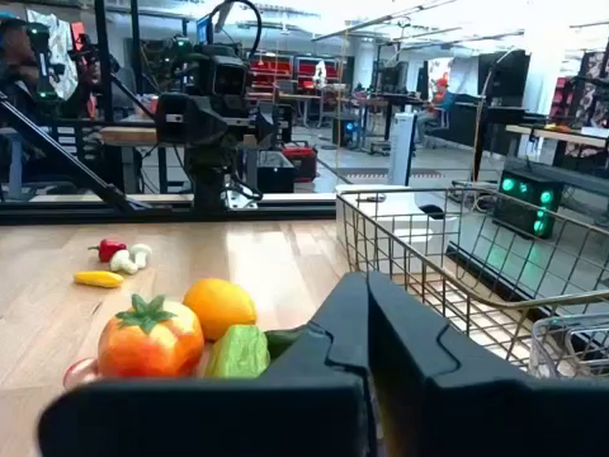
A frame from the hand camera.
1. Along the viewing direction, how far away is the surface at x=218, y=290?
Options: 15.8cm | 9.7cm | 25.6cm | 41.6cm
41.6cm
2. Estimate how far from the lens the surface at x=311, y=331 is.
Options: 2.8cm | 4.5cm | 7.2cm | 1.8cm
7.2cm
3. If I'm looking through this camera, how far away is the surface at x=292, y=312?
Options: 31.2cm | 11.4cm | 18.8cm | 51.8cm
51.8cm
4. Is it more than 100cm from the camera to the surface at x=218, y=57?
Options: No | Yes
No
